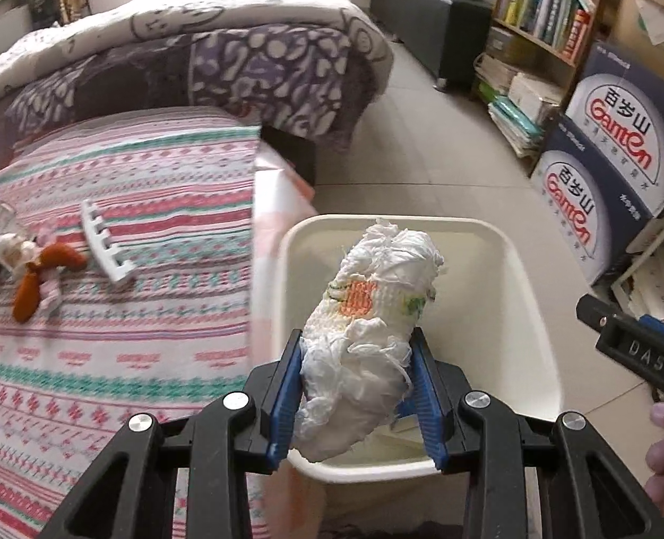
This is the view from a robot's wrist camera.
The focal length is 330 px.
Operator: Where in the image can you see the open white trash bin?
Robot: (534, 332)
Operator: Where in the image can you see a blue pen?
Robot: No blue pen in view, so I can't say.
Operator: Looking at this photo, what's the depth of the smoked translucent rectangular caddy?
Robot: I can't spot any smoked translucent rectangular caddy.
